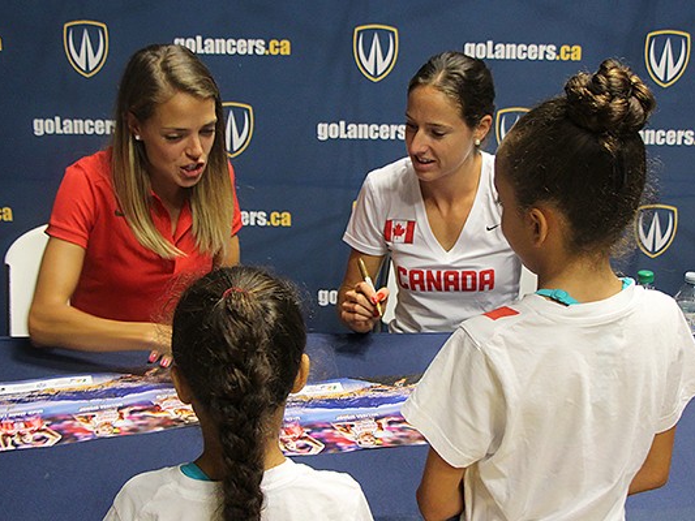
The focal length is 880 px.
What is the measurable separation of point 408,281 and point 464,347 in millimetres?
991

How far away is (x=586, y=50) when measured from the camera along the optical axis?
9.11 ft

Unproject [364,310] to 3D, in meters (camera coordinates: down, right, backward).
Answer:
(0.10, 0.04, -1.81)

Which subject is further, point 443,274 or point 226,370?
point 443,274

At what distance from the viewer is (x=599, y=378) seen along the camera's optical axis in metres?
1.11

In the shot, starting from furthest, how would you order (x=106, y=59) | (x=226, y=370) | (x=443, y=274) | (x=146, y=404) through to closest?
(x=106, y=59) > (x=443, y=274) > (x=146, y=404) > (x=226, y=370)

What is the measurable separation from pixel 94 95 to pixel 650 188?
1996 millimetres

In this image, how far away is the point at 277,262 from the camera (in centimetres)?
294

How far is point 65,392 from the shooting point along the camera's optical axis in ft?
5.24

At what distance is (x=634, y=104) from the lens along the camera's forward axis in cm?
108

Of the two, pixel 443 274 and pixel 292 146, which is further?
pixel 292 146

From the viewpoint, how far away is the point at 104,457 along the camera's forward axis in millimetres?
1395

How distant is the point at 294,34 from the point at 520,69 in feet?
2.38

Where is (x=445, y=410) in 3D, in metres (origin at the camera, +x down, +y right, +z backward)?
(0.19, 0.12, -1.12)

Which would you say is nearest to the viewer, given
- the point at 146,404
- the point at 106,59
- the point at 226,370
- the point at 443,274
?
the point at 226,370

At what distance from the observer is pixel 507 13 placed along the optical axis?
8.97 ft

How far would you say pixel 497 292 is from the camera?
208cm

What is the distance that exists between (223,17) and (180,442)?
5.34 ft

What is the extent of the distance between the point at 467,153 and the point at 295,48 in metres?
0.92

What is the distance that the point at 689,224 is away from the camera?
9.68ft

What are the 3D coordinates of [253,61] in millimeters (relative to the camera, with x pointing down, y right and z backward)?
(-619, -292, -2727)

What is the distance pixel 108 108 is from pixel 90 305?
90cm

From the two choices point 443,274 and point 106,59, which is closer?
point 443,274
